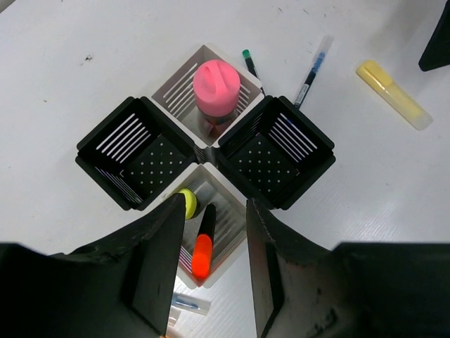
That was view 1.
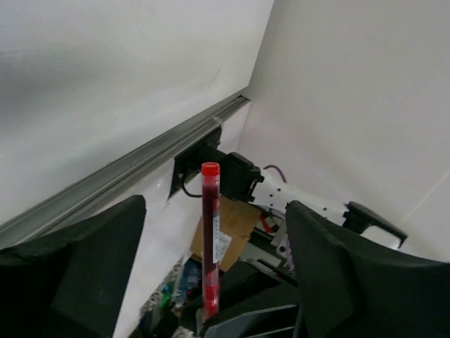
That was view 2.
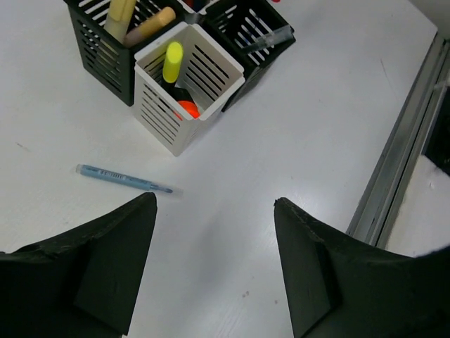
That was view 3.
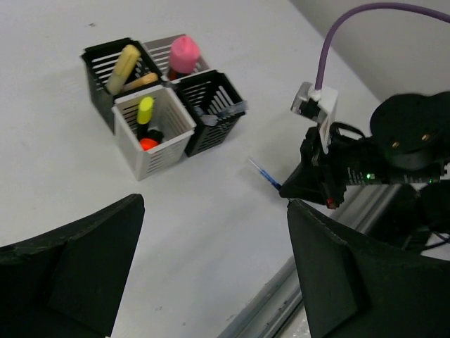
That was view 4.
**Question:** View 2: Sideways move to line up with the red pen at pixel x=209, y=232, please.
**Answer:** 5 millimeters to the left

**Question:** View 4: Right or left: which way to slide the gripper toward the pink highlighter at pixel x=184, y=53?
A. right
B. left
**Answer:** B

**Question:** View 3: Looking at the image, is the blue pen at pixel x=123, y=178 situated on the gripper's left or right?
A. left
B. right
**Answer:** A

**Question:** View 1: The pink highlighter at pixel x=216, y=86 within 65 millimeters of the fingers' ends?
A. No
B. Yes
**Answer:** A

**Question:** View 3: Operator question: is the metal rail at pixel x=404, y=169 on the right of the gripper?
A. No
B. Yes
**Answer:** B

